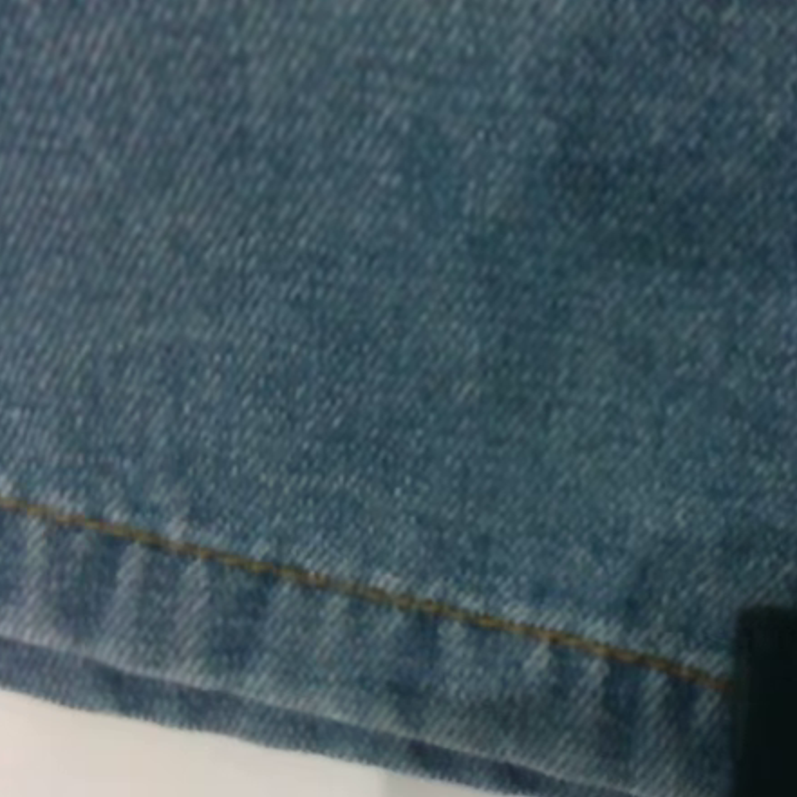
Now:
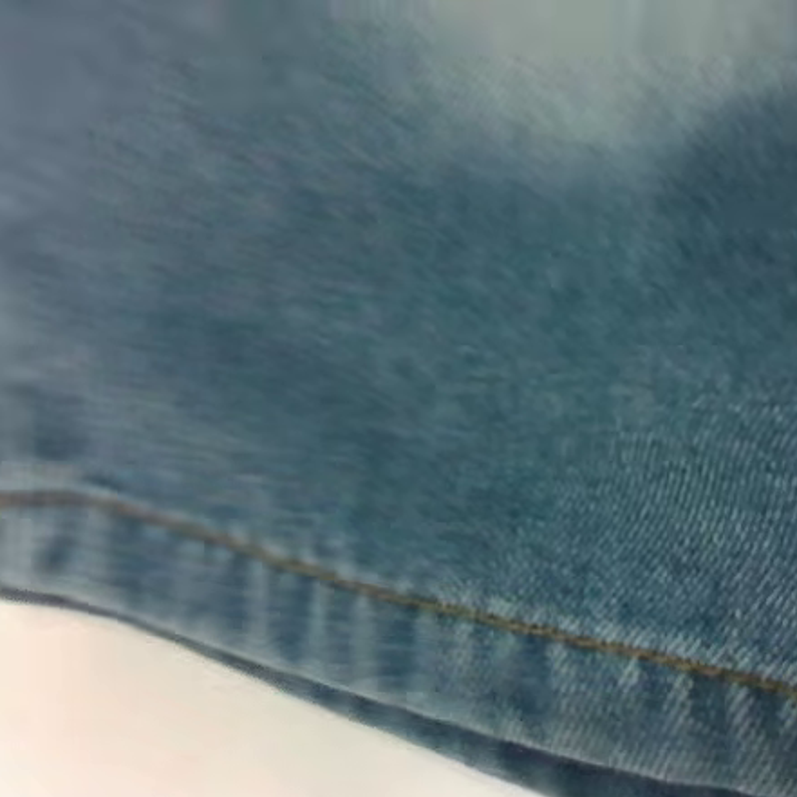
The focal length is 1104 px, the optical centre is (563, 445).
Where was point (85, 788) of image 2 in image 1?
out of view
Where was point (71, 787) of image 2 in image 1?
out of view
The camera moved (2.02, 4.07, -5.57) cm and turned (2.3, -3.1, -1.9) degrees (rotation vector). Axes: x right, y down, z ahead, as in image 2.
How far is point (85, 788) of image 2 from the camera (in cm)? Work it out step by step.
Match in image 1: out of view, so can't triangulate
Estimated depth: about 22.0 cm
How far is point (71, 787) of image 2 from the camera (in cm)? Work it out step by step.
Match in image 1: out of view, so can't triangulate
Estimated depth: about 22.0 cm
